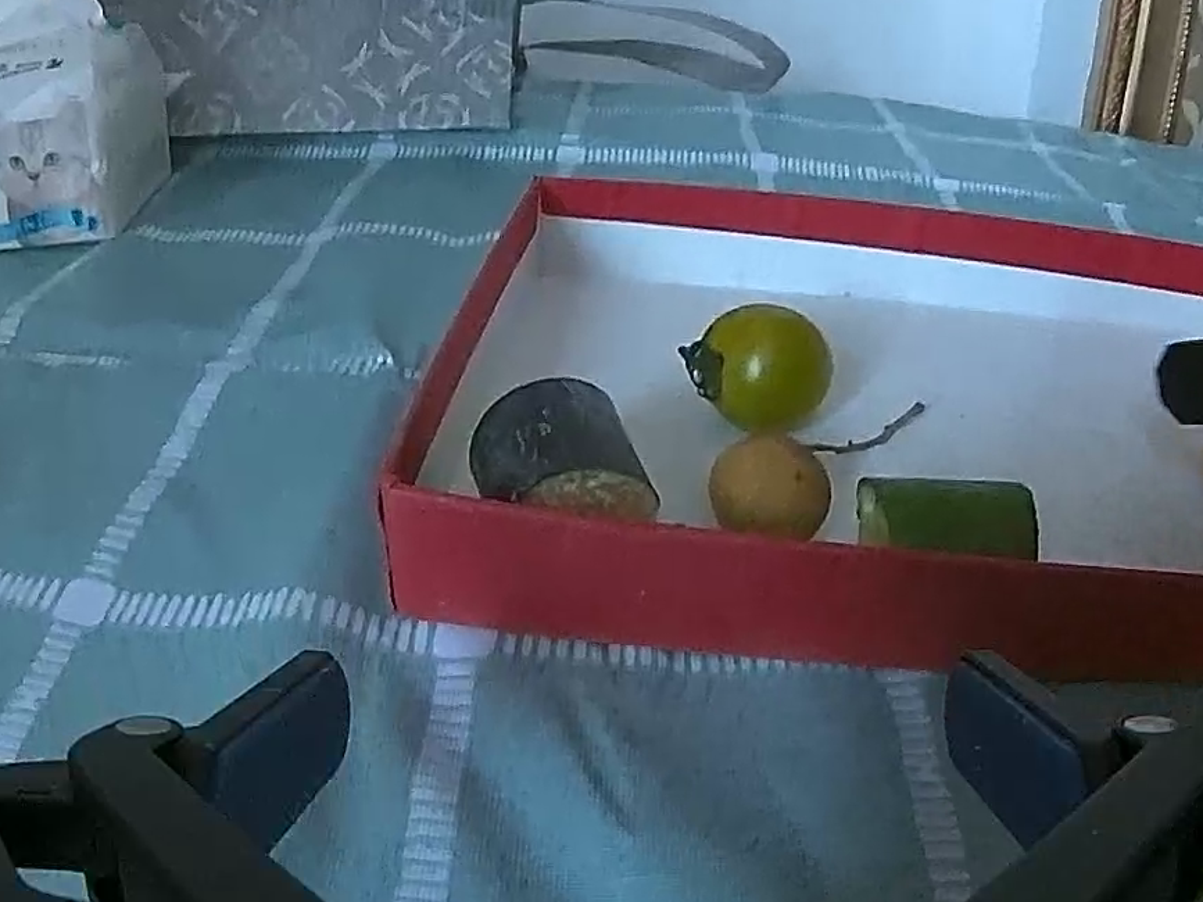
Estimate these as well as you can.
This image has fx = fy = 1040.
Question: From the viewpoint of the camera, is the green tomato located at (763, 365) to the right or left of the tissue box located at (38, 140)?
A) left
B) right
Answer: B

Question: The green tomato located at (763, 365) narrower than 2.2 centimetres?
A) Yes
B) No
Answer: B

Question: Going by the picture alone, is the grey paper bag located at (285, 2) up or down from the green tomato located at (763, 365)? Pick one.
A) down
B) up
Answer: B

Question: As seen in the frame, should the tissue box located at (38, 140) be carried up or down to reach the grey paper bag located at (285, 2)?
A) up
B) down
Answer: A

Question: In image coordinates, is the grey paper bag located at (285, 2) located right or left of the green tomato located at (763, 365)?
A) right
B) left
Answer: B

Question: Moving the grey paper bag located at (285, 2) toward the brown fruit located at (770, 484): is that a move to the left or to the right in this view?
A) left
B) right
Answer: B

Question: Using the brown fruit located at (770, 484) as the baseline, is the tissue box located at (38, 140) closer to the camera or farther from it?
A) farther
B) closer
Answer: A

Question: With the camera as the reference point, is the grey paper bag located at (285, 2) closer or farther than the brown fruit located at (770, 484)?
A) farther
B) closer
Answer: A

